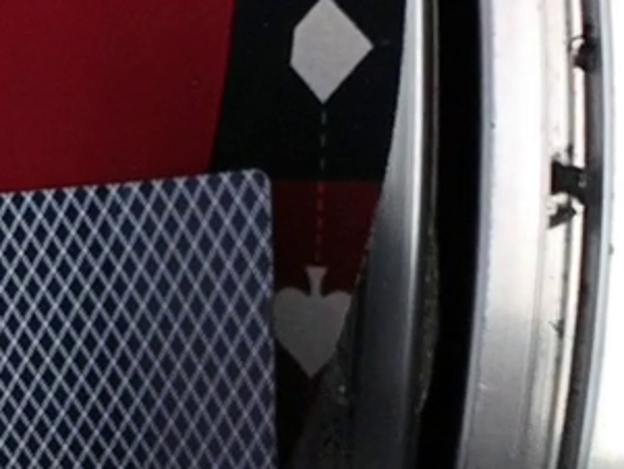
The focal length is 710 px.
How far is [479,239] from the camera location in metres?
0.102

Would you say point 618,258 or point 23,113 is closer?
point 618,258

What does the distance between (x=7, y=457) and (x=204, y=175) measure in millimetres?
63

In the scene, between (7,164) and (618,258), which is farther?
(7,164)

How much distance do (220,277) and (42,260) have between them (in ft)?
0.108

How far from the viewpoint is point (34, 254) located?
11.3 cm

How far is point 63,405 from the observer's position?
0.365 feet

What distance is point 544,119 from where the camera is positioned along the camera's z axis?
3.92 inches

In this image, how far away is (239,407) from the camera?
0.101 metres

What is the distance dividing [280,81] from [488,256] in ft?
0.133

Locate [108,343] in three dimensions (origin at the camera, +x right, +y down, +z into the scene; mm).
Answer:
(-32, 18, 110)

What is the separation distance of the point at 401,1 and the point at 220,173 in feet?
0.124

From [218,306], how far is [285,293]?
10 millimetres

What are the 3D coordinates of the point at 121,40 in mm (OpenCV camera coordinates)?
(-32, -33, 113)

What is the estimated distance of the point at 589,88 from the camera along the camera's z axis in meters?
0.098

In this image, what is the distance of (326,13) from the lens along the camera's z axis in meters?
0.105

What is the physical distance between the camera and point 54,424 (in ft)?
0.364

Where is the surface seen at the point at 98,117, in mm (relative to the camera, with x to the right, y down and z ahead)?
(-36, -20, 114)

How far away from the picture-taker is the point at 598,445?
0.097 m
